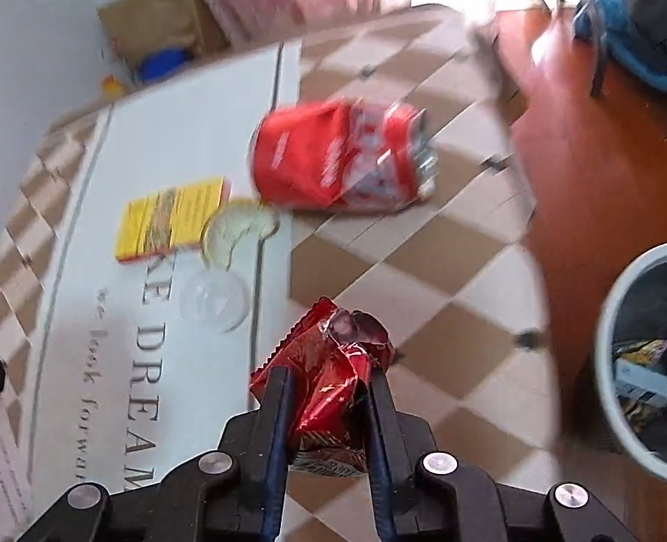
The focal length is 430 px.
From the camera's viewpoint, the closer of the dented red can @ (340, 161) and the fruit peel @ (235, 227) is the dented red can.
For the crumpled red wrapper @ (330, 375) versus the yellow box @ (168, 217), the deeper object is the yellow box.
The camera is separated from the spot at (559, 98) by 79.2 centimetres.
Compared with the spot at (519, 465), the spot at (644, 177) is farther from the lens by 46.8 centimetres.
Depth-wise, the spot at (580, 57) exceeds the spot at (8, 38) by 16.7 centimetres.
